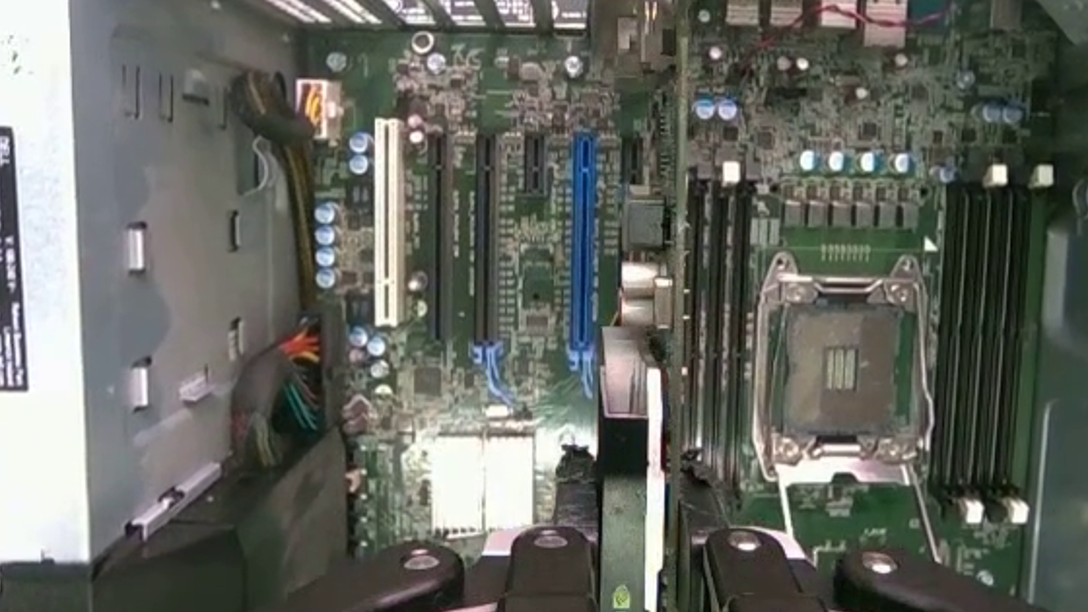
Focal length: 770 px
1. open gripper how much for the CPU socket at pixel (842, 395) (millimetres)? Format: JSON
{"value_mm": 77}
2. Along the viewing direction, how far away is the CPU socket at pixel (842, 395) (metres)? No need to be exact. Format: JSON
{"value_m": 0.34}
